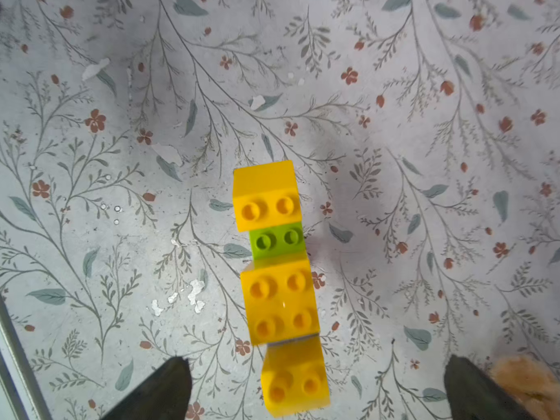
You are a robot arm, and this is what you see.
Would the toy be described as being to the right of the gripper? (yes/no)
Answer: No
Say left or right: where is the gripper relative to the yellow lego brick at (266, 200) in the picture?
Answer: Right
Up or down in the image: which way must the yellow lego brick at (266, 200) move to reach the toy?
Answer: Down
Does pushing the gripper 110 mm ahead make its fingertips overshoot the yellow lego brick at (266, 200)? (yes/no)
Answer: Yes
